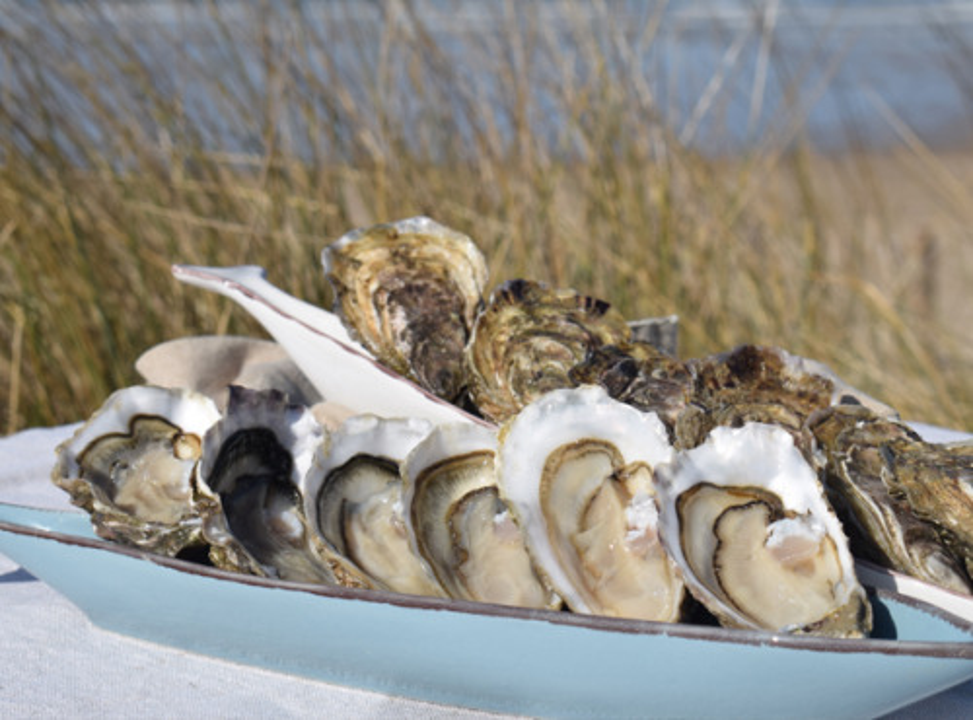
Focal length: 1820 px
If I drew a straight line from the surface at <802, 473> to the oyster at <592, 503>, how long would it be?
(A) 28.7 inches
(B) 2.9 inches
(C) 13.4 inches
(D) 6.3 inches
B
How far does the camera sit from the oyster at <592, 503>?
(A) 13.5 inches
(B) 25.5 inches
B
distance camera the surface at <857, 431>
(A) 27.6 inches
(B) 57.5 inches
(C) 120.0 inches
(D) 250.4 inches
A
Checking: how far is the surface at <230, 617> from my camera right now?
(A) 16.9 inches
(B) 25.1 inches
B
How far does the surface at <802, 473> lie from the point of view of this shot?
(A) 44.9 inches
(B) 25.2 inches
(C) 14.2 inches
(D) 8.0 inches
B
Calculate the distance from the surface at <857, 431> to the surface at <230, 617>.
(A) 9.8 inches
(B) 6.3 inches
A
